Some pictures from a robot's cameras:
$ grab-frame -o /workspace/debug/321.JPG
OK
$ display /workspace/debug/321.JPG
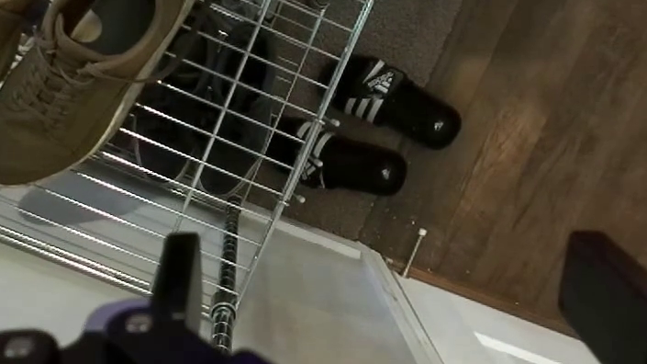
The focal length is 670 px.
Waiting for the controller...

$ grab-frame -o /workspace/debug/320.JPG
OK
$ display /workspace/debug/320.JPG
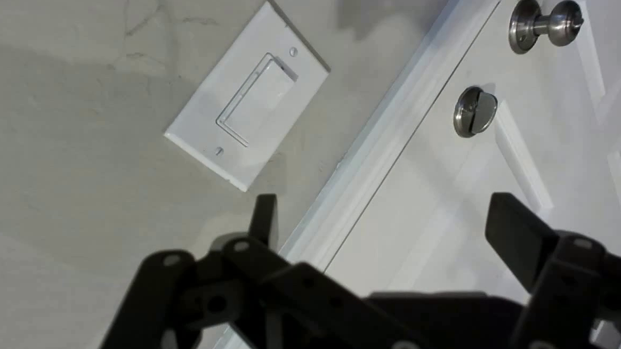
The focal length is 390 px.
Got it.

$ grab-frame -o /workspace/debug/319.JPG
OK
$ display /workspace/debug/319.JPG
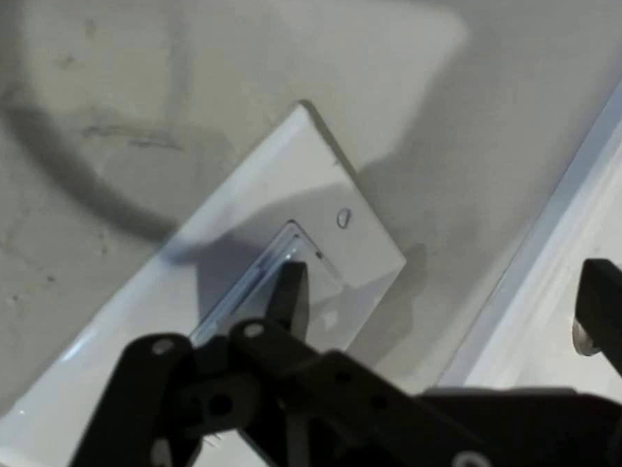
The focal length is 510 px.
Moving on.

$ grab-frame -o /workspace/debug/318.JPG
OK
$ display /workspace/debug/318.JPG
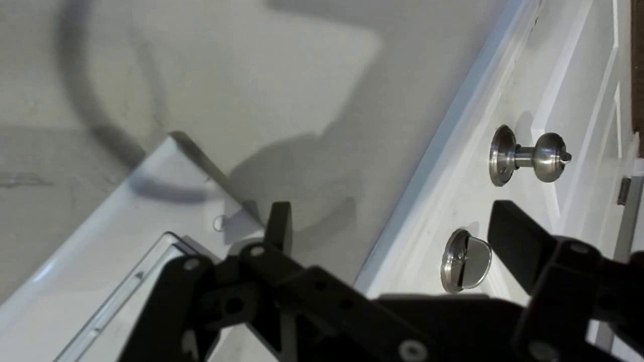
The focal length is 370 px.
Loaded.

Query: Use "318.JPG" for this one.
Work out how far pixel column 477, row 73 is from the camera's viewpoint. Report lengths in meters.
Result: About 0.32 metres.
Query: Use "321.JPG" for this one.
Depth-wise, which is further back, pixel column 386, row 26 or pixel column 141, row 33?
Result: Pixel column 386, row 26.
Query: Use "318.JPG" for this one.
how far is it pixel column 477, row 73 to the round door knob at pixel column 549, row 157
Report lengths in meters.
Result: About 0.13 metres.
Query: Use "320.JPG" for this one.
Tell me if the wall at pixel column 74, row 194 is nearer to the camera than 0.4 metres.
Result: Yes.
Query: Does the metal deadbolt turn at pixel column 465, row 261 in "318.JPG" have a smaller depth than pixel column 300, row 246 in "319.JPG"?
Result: No.
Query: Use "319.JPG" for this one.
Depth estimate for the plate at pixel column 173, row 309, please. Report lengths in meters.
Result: About 0.14 metres.
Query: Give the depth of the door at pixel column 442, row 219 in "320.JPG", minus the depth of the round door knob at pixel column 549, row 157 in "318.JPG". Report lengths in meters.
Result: 0.13 metres.
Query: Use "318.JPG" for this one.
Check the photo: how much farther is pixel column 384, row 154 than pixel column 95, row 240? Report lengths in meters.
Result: About 0.12 metres.
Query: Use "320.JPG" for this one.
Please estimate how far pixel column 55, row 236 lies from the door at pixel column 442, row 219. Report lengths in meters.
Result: About 0.42 metres.
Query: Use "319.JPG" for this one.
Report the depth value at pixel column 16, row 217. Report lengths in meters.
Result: About 0.12 metres.
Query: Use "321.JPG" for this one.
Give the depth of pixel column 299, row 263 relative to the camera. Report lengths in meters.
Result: About 1.13 metres.
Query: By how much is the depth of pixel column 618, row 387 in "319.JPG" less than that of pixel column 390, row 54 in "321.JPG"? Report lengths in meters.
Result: 0.88 metres.
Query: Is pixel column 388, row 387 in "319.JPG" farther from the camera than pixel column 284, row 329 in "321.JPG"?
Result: No.
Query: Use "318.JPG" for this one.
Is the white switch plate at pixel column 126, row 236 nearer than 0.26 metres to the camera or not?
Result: Yes.
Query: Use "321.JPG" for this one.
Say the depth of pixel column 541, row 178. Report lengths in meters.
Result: About 1.39 metres.
